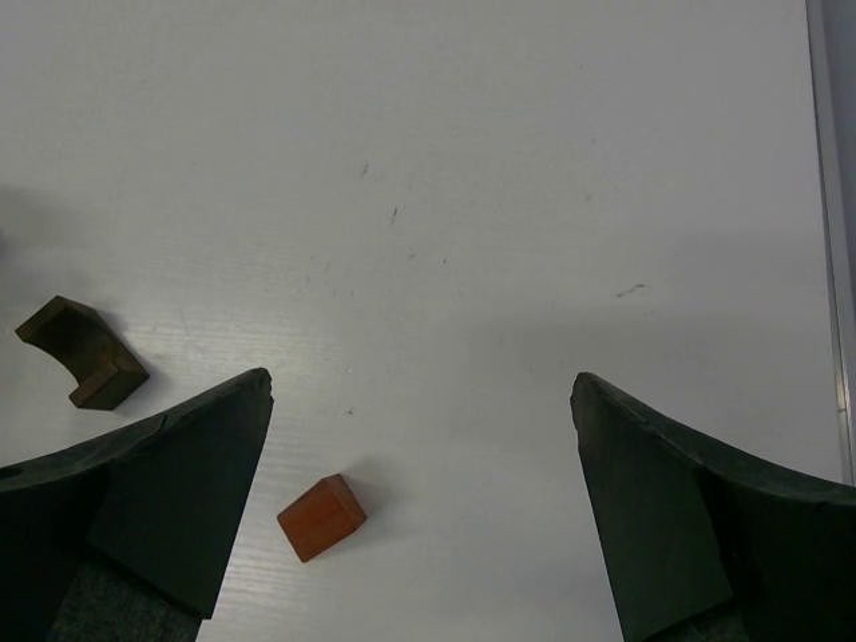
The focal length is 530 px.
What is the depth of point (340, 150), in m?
0.335
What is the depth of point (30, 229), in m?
0.325
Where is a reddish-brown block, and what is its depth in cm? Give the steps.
Position in the image: (325, 515)
Endpoints: (305, 493), (337, 542)
Size in the image = √((337 - 305)² + (542 - 493)²) = 59 px
Real size ≈ 2.9 cm
Depth = focal length · real size / size in the image = 530 · 2.9 / 59 = 26.1 cm
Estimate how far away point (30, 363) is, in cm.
30.6
